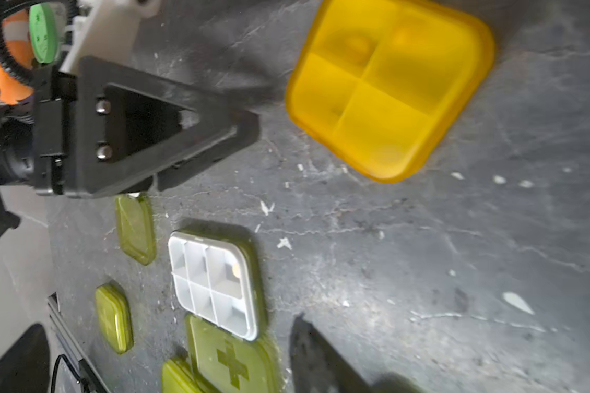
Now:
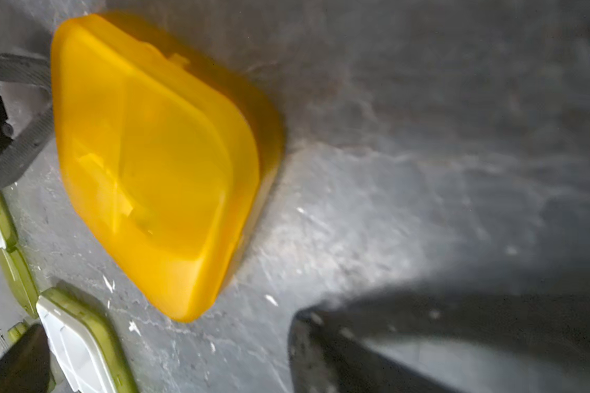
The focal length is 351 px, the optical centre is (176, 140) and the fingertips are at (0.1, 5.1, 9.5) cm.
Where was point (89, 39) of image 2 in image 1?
out of view
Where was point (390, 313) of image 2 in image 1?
[565, 158]
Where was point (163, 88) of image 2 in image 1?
[427, 15]
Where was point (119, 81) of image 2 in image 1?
[379, 18]
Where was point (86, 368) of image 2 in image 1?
[228, 280]
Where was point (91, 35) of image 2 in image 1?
out of view
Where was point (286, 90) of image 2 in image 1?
[505, 22]
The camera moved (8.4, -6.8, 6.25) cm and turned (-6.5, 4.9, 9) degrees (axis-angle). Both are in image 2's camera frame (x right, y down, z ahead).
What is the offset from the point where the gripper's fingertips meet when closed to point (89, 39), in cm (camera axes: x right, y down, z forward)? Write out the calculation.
In image 1: out of view, so can't triangulate
Estimated depth ≈ 9.4 cm
Right of the camera ≈ -2.3 cm
Down from the camera ≈ -2.5 cm
From the fingertips = (right, down, depth) - fingertips = (-2.3, -2.5, 9.4) - (0.1, 5.1, 9.5) = (-2.4, -7.6, -0.1) cm
Between the fingers? no
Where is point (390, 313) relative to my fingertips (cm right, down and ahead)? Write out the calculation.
In image 1: (565, 158)
Lens distortion: small
With the camera's turn undone = (565, 158) rotated by (6.5, -4.9, -9) degrees = (502, 64)
Parallax in y = 64 - 313 = -249 px
Pixels from centre = 64 - 140 = -76 px
Depth = (focal length · move down - pixels from centre · move ahead) / parallax = (351 · (-6.8) - (-76) · 6.25) / (-249) = (-2386.8 - (-475)) / (-249) = -1911.8 / (-249) = 7.7 cm
Right of the camera ≈ 4.7 cm
Down from the camera ≈ 3.5 cm
From the fingertips = (right, down, depth) - fingertips = (4.7, 3.5, 7.7) - (0.1, 5.1, 9.5) = (4.6, -1.6, -1.8) cm
Between the fingers? no
